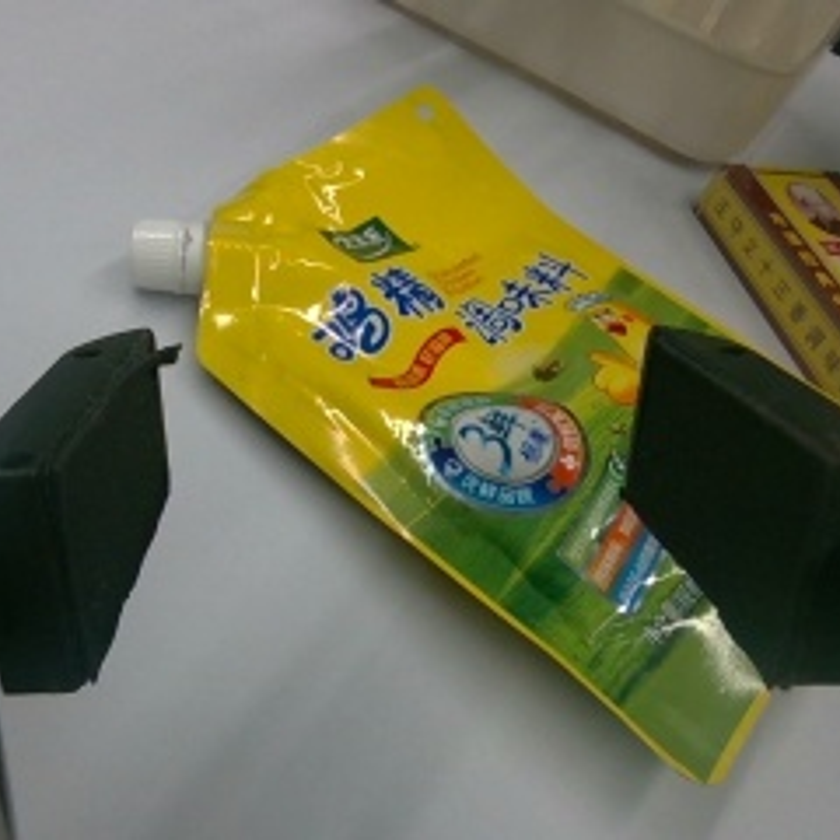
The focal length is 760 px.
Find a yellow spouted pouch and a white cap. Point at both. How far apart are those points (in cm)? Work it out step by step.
Yellow spouted pouch: pixel (425, 323), depth: about 21.5 cm
White cap: pixel (166, 239), depth: about 21.1 cm
Difference in the image plane: about 7.6 cm
Depth difference = 21.5 - 21.1 = 0.4 cm
Total distance = sqrt(difference in the image plane^2 + depth difference^2) = sqrt(7.6^2 + 0.4^2) = 7.6 cm
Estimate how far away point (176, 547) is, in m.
0.18
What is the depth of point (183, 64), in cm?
30.8
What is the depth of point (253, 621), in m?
0.17
